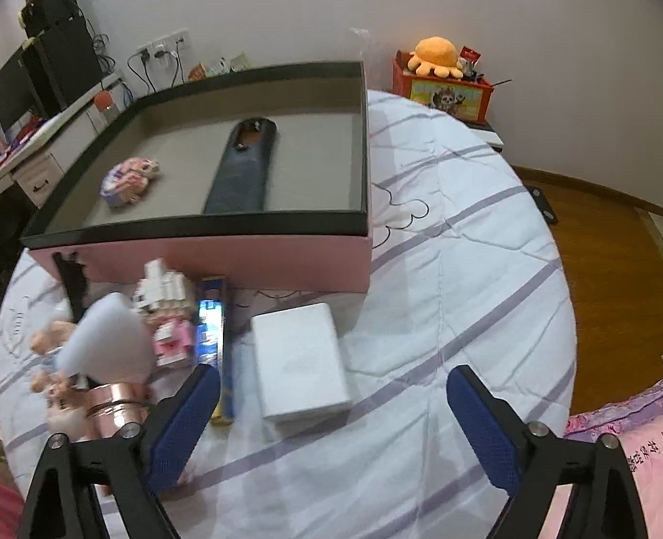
**Question:** what is distance of the surface at 328,532 to the camera
Reply in plain English.
**Answer:** The depth is 9.3 cm.

**Question:** The surface at 366,135 is how far from the camera? Reply in plain English.
**Answer:** Maybe 16.1 cm.

**Question:** Give the depth of the surface at 163,370 relative to the camera. Reply in plain English.
**Answer:** It's roughly 14.3 cm from the lens.

**Question:** Depth of the surface at 250,122 from the viewer? Reply in plain English.
**Answer:** About 25.3 cm.

**Question:** Depth estimate for the surface at 227,336, please. Reply in plain English.
**Answer:** Roughly 14.7 cm from the viewpoint.

**Question:** Tell me if the surface at 222,235 is nearer to the camera than 7 cm.
**Answer:** No.

